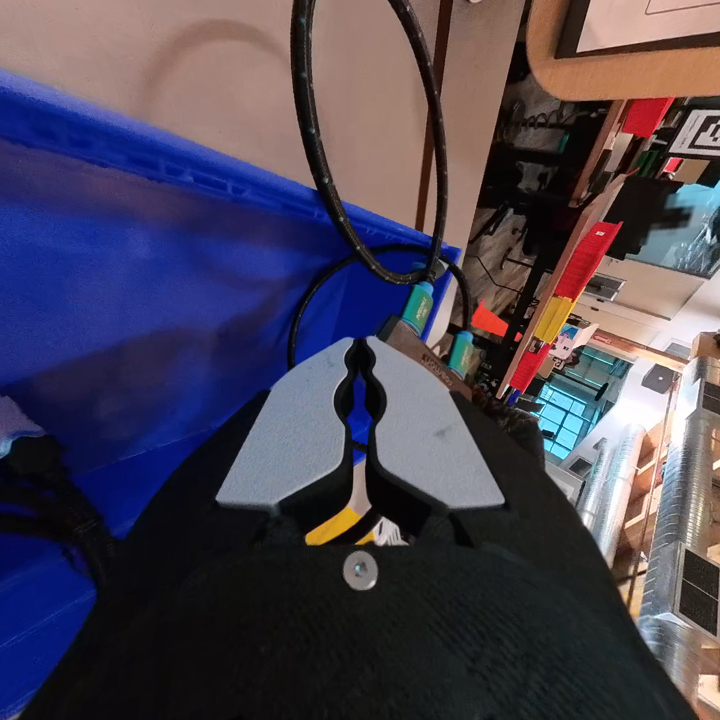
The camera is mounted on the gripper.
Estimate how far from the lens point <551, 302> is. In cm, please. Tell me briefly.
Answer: The camera sees point <551, 302> at a depth of 159.9 centimeters.
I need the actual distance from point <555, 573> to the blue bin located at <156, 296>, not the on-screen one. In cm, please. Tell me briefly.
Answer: Measured in 3D, the distance from point <555, 573> to the blue bin located at <156, 296> is 21.9 centimeters.
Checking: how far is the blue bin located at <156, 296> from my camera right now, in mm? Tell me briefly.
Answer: From the lens, the blue bin located at <156, 296> is about 184 millimeters away.
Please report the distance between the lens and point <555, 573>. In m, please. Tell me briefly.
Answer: Along the camera's viewing axis, point <555, 573> is 0.053 meters out.
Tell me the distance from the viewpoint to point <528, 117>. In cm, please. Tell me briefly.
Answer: Along the camera's viewing axis, point <528, 117> is 209.6 centimeters out.
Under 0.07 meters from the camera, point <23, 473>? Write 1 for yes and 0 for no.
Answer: 0
